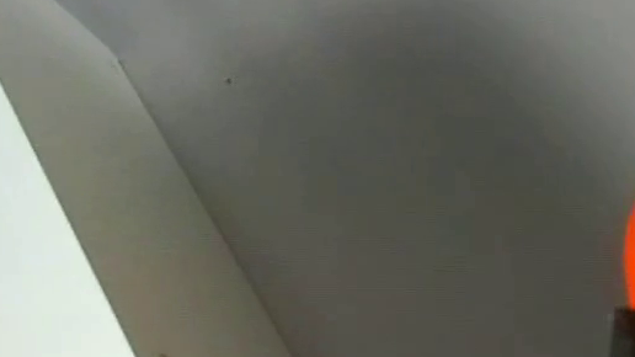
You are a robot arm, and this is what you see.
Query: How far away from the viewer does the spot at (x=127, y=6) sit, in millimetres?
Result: 1160 millimetres from the camera.
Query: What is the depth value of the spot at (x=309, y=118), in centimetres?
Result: I'd say 94.5 centimetres.
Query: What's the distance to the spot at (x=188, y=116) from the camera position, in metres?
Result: The camera is 1.030 metres from the spot at (x=188, y=116).
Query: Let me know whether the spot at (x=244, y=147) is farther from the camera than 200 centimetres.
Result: No.
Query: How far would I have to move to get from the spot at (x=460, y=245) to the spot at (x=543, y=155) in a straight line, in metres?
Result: 0.109 metres or so.
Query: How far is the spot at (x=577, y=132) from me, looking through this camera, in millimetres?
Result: The spot at (x=577, y=132) sits about 784 millimetres away.
